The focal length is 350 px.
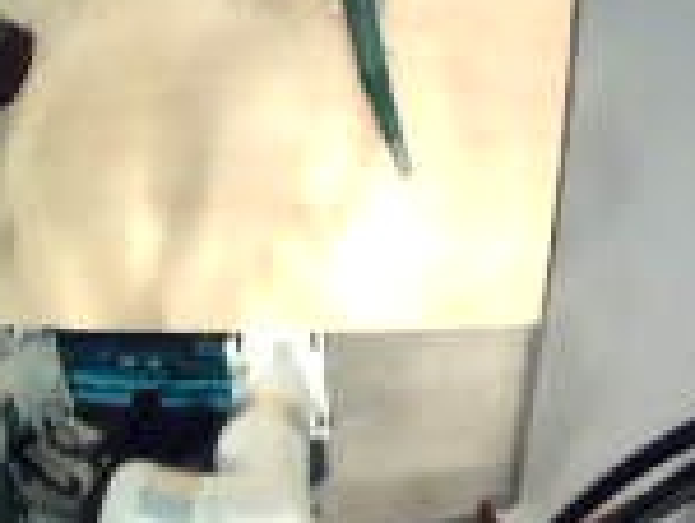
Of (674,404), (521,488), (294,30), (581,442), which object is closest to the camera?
(294,30)

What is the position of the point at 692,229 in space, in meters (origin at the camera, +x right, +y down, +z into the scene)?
(0.751, -0.093, 0.514)

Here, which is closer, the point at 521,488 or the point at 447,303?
the point at 447,303

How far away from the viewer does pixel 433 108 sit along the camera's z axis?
415 millimetres

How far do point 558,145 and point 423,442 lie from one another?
121.6 centimetres

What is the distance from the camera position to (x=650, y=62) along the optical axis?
0.629 m

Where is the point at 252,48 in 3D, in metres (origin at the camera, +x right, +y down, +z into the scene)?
(-0.134, -0.253, 0.406)

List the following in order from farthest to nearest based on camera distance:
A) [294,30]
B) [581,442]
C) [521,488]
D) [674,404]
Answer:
[521,488] > [581,442] > [674,404] > [294,30]

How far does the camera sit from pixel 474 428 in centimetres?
124.8

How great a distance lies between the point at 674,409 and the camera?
51.9 centimetres

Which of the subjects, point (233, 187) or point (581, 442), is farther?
point (581, 442)

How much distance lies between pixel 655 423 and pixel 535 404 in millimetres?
630

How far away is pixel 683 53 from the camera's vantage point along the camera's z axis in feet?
1.684

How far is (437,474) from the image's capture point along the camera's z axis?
1.284m

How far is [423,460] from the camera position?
1.266 meters

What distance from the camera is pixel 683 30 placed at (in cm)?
50.1

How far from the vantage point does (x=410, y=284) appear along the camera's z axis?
1.479ft

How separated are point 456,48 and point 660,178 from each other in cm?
67.2

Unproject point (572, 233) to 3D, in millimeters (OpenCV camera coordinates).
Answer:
(739, -107, 997)

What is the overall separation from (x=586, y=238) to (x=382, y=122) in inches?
34.95

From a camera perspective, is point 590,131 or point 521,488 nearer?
point 590,131

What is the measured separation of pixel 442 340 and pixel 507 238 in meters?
0.819

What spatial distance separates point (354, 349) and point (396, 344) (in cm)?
14.3
